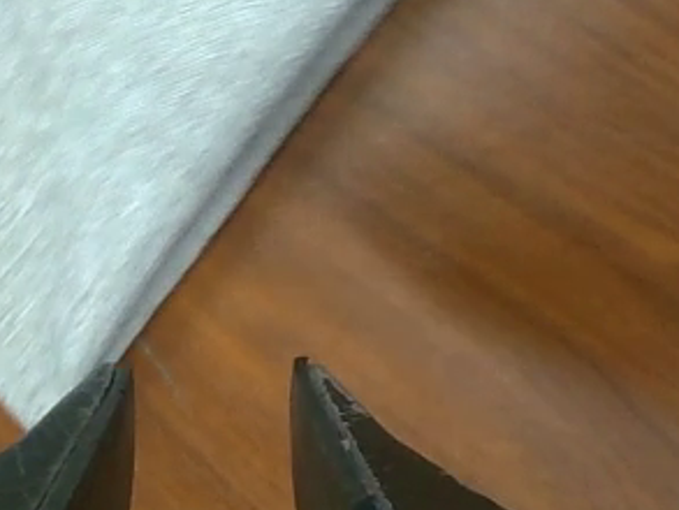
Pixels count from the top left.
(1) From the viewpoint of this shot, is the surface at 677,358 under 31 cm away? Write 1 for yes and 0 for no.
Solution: 1
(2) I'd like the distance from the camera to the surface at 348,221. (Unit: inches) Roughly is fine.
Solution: About 8 in from the camera.
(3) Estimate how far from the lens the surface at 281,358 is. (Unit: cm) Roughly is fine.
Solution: The surface at 281,358 sits about 22 cm away.
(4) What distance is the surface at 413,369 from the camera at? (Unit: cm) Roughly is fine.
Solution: About 20 cm.
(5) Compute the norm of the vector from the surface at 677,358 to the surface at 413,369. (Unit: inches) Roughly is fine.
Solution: Approximately 2 in.
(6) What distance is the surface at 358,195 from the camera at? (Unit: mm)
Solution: It's 197 mm away.
